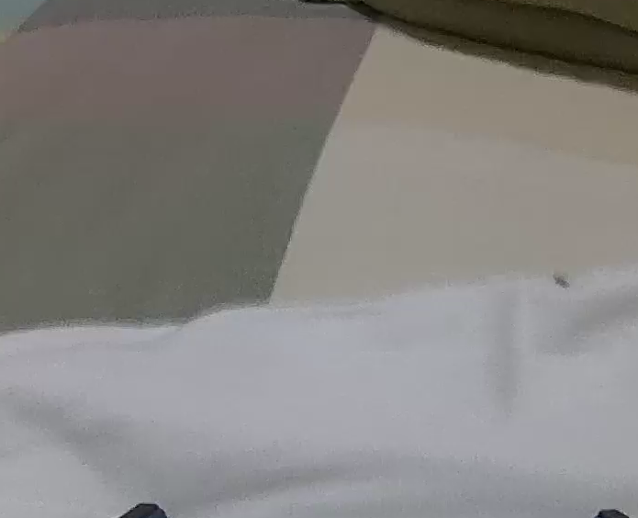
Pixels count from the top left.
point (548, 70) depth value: 32.5 cm
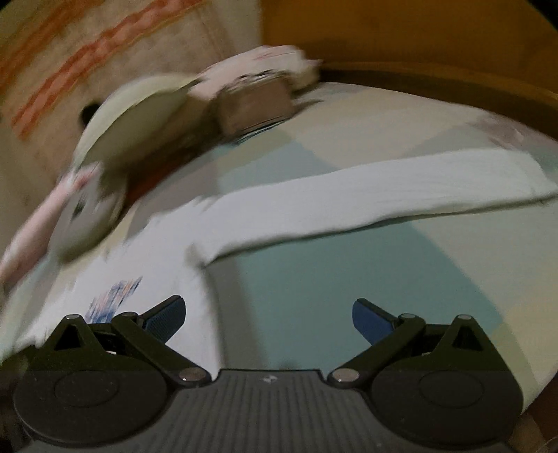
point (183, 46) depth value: 177.8 cm
